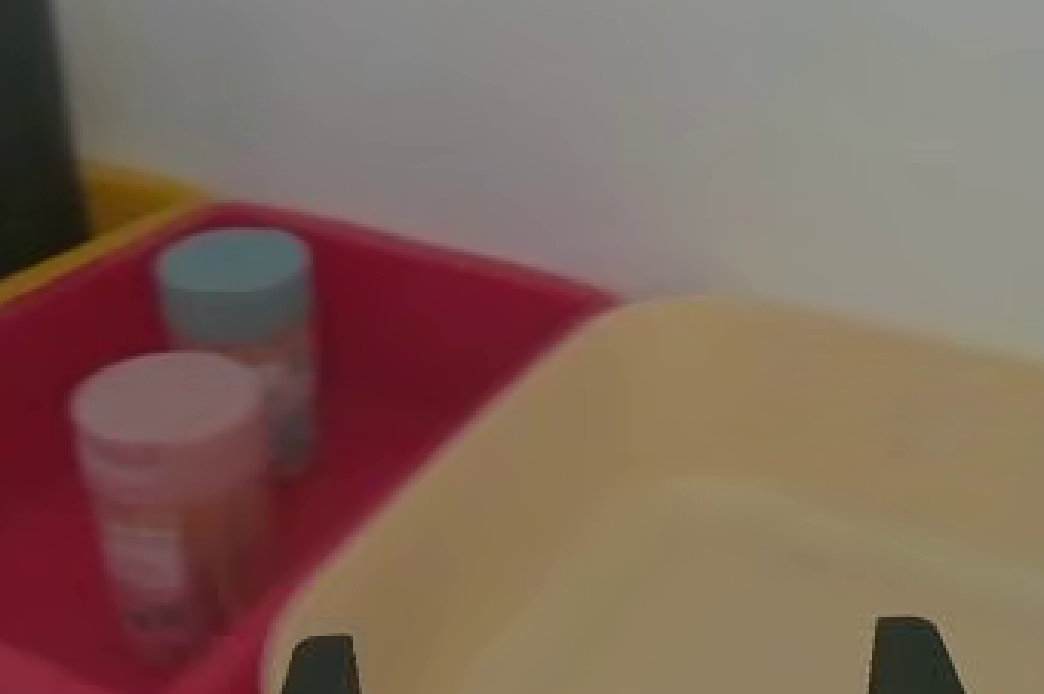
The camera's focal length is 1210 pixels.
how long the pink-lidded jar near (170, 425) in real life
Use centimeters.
8.8 cm
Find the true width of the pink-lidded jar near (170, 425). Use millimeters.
45 mm
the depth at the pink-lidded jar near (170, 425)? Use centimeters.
31.2 cm
